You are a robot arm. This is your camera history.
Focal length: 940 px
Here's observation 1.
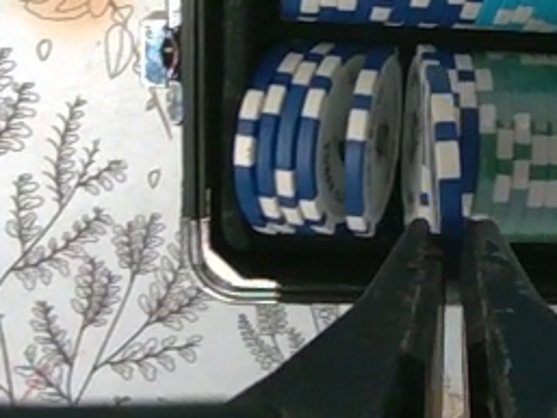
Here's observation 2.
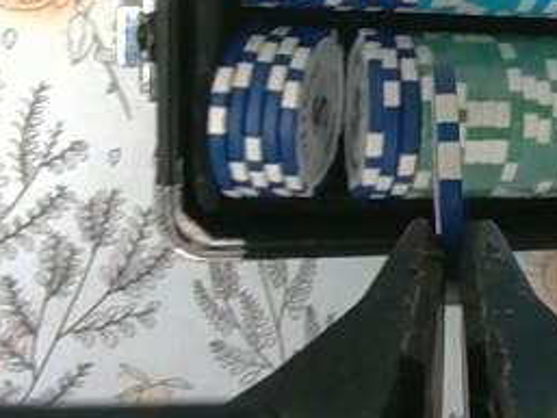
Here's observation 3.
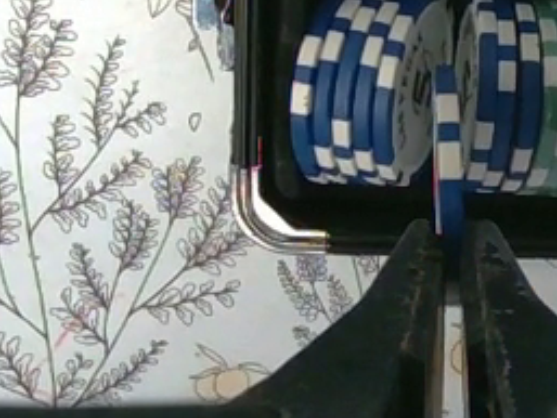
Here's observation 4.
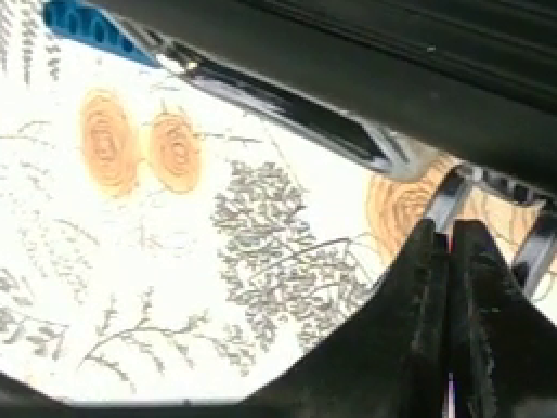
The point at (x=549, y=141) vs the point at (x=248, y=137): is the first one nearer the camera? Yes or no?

yes

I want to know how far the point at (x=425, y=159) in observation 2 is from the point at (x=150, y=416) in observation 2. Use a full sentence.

Taking depth into account, the point at (x=425, y=159) in observation 2 and the point at (x=150, y=416) in observation 2 are 6.9 inches apart.

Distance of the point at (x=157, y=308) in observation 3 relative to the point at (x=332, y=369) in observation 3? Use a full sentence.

distance from the point at (x=332, y=369) in observation 3 to the point at (x=157, y=308) in observation 3 is roughly 6.0 inches

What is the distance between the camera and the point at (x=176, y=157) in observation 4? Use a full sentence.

In camera coordinates, the point at (x=176, y=157) in observation 4 has a depth of 12.2 inches.

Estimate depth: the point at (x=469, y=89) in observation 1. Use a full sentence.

From where the picture was taken, the point at (x=469, y=89) in observation 1 is about 6.8 inches away.

